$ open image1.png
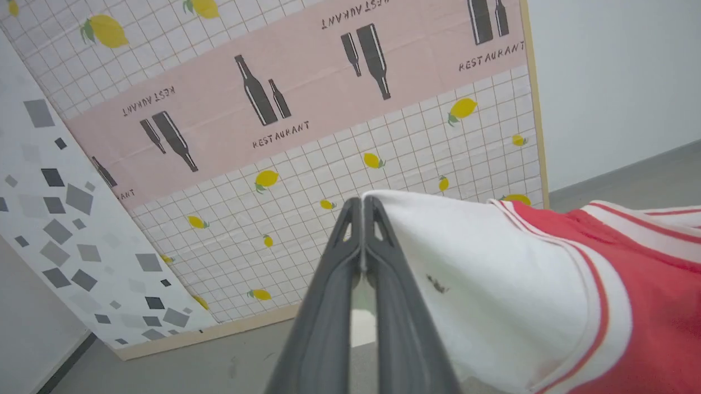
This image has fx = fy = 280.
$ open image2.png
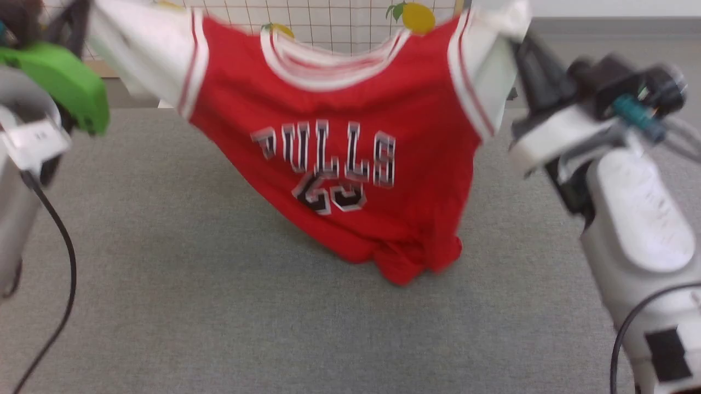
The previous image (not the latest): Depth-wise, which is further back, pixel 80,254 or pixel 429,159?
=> pixel 80,254
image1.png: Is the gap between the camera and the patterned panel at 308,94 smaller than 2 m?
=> yep
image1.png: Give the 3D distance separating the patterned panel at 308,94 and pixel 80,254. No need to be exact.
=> 1.00 m
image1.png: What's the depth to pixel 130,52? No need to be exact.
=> 0.67 m
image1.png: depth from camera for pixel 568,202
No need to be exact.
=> 1.07 m
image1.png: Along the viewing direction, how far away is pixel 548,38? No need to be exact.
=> 0.84 m
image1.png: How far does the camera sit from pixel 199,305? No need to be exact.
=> 1.06 m
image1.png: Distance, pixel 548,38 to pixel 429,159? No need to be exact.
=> 0.57 m
